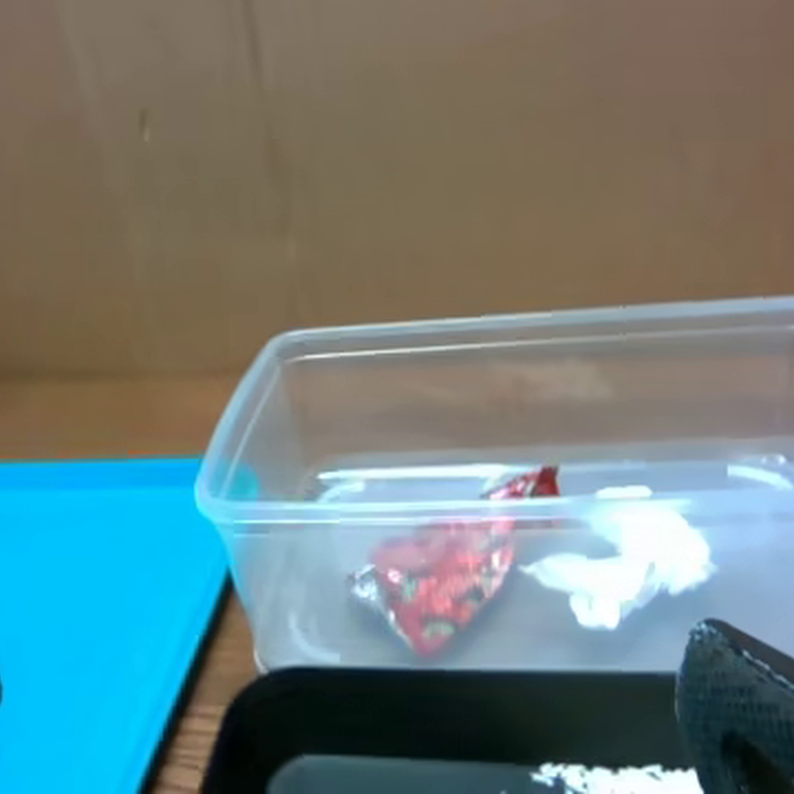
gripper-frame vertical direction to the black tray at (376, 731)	down
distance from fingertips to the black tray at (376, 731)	0.211 m
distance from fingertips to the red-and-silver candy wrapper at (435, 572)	0.190 m
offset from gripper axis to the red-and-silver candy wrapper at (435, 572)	right: 0.039 m and down: 0.107 m
